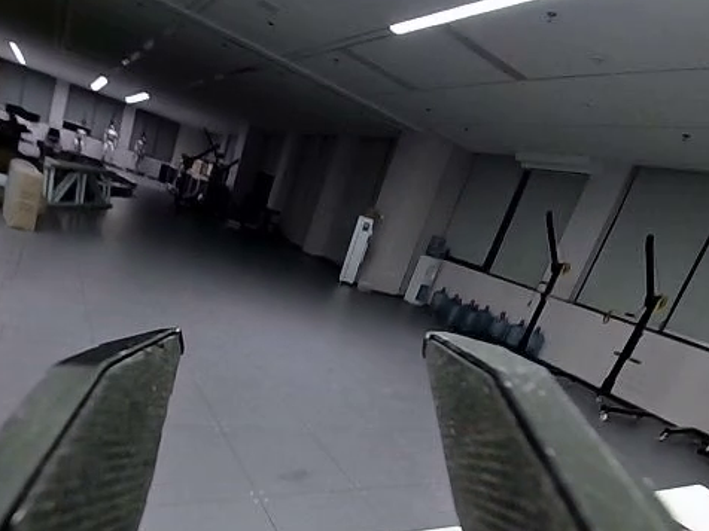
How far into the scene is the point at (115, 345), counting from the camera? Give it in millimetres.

75 millimetres

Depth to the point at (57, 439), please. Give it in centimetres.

5.0 centimetres

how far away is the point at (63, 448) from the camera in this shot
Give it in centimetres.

5.0 centimetres

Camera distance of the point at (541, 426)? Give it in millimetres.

65 millimetres

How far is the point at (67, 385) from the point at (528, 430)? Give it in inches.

2.6 inches

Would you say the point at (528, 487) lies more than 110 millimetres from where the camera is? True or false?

False

